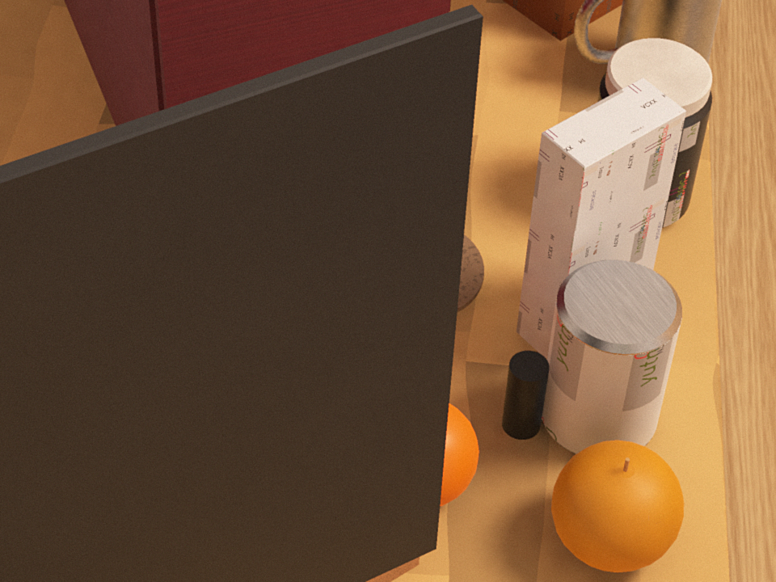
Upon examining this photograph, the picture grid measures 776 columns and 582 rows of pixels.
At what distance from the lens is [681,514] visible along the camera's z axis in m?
1.009

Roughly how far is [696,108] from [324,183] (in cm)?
53.3

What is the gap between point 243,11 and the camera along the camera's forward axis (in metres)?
1.043

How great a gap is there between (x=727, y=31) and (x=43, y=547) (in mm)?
2147

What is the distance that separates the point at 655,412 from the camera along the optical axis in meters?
1.073

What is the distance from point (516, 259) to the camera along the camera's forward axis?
1203mm

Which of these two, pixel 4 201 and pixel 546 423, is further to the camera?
pixel 546 423

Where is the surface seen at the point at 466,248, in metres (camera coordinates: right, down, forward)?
(0.054, -0.029, 1.203)

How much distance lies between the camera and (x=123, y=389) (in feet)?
2.278

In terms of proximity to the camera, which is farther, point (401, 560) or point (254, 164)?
point (401, 560)

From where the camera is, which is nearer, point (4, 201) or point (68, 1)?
point (4, 201)

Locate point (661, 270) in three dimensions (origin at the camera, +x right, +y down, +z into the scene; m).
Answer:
(0.186, -0.014, 1.200)

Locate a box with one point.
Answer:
(597, 196)

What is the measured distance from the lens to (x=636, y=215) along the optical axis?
3.554ft

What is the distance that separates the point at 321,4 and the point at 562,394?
0.276 m

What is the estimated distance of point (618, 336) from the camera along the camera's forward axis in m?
1.013

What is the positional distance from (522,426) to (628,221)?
0.466ft

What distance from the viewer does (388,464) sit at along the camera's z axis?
32.83 inches
